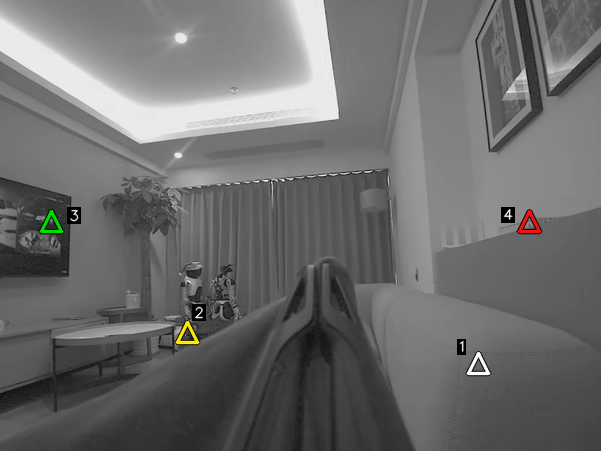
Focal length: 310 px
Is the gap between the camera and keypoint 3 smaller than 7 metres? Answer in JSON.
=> {"value": true}
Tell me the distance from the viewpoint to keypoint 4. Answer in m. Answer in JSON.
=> {"value_m": 1.23}
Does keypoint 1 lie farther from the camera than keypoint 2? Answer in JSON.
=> {"value": false}
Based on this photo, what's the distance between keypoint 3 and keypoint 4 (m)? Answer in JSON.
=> {"value_m": 3.42}
